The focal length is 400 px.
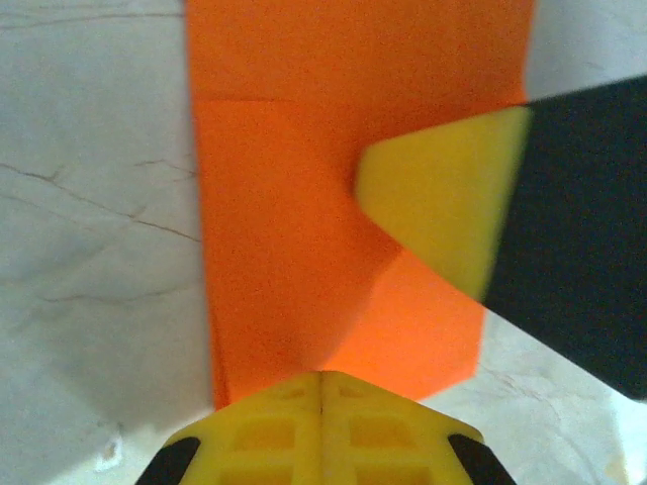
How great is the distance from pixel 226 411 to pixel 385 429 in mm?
29

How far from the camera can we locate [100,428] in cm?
8.5

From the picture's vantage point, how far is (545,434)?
0.196 m

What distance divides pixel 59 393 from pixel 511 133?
98 millimetres

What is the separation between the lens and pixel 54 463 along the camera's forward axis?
0.268 ft

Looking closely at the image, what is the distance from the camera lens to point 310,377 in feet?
0.280

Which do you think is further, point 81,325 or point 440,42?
point 440,42

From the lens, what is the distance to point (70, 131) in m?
0.068

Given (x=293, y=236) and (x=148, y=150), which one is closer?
(x=148, y=150)

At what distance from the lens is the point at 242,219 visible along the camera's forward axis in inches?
3.44

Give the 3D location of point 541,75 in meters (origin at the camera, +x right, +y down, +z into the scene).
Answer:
(0.070, -0.053, 0.123)

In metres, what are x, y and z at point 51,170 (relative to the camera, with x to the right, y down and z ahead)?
(-0.046, -0.013, 0.068)

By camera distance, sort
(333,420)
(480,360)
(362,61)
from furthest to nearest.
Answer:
(480,360) > (362,61) > (333,420)

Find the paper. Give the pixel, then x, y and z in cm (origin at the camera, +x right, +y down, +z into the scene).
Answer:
(284,202), at (-0.8, -0.9, 9.1)

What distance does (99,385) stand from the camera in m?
0.082

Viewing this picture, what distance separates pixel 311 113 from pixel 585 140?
0.173ft

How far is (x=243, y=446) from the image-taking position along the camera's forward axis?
6.9 cm

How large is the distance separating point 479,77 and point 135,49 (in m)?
0.089
